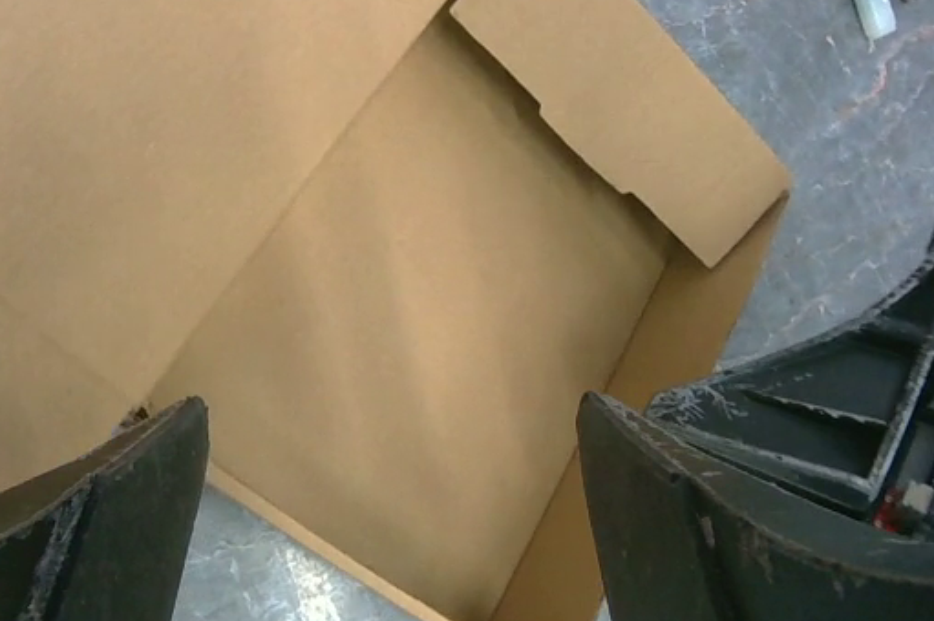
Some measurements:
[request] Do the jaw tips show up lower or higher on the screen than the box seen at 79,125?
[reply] lower
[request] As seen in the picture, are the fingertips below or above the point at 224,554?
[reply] above
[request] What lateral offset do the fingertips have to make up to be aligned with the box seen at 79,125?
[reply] 8.3 centimeters to the left
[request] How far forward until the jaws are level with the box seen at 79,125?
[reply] 8.1 centimeters
